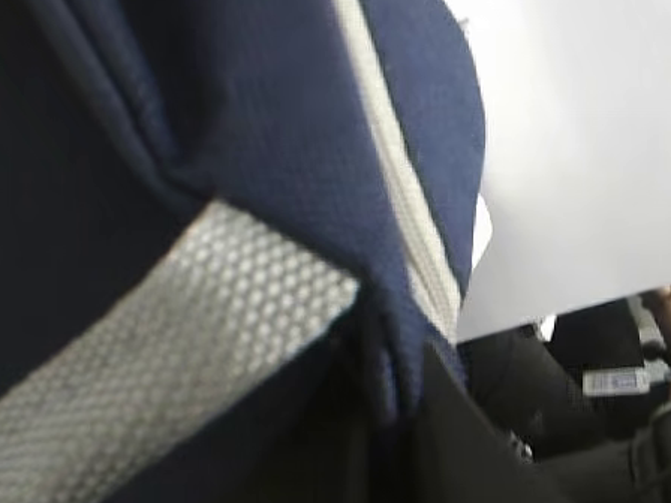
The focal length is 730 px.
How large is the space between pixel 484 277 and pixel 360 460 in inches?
29.76

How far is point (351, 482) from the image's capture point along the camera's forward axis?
0.077 meters

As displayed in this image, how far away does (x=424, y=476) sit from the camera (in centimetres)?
8.4

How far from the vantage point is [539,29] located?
697 millimetres

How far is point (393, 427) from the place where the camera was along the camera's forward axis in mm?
94

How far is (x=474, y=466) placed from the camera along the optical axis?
0.264ft

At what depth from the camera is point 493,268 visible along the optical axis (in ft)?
2.659

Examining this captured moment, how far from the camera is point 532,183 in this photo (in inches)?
29.63

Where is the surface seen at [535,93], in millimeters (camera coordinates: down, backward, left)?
(-157, -719, -199)

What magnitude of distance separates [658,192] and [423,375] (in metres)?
0.679

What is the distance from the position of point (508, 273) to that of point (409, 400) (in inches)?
28.73

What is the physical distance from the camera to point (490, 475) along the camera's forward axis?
0.258 ft

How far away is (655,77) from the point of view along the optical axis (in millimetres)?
670

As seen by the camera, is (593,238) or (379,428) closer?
(379,428)

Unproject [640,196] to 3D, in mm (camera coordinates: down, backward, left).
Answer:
(-54, -714, -301)

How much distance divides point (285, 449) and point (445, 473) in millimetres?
18

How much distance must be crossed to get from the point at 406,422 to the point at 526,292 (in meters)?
0.738

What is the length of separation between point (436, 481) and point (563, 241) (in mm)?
724

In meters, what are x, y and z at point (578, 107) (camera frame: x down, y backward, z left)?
(-0.142, -0.707, -0.238)
